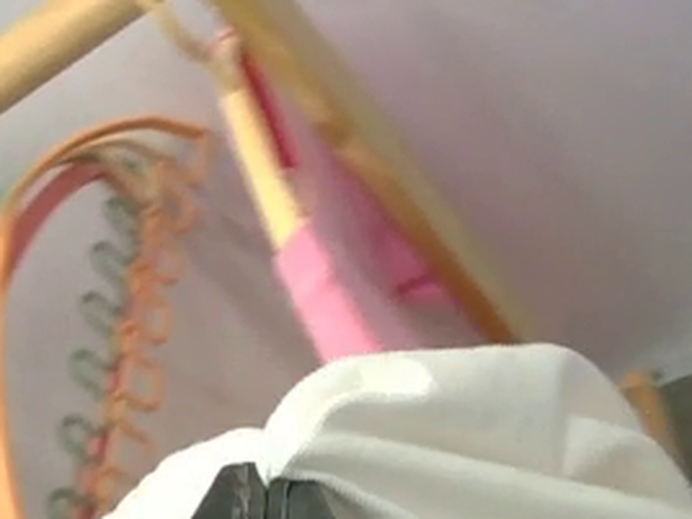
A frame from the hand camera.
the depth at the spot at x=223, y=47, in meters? I'd say 0.452m.
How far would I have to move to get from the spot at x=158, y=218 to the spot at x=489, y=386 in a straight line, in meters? Estimated: 0.507m.
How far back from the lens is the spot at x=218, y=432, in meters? I'd say 0.921m.
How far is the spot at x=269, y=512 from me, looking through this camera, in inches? 4.6in from the camera.
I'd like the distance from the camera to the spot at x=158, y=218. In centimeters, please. 65.7cm, roughly.
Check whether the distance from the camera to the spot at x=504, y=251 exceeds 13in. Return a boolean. true
